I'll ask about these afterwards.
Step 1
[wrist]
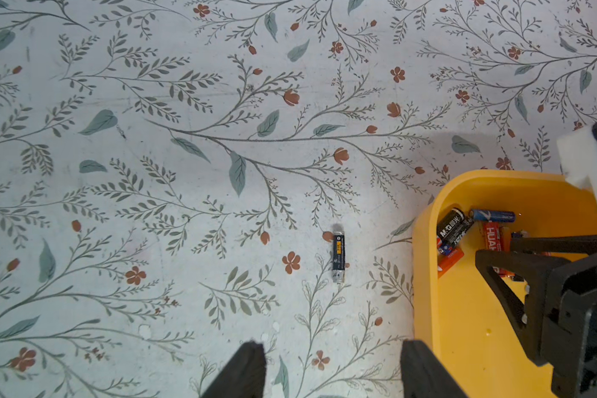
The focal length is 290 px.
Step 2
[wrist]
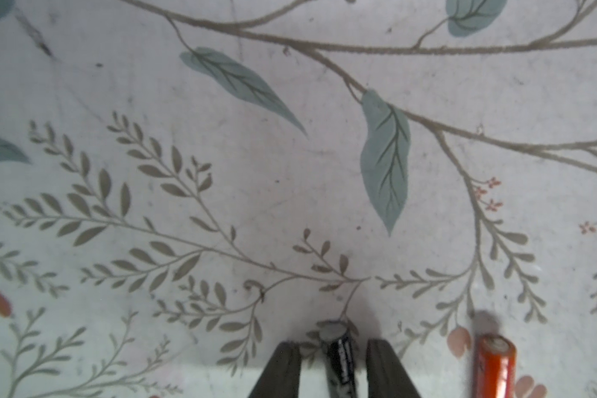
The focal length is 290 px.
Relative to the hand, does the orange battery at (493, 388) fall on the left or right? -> right
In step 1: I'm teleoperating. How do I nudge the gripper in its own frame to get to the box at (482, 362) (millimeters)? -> 123 mm to the right, 146 mm down and 97 mm forward
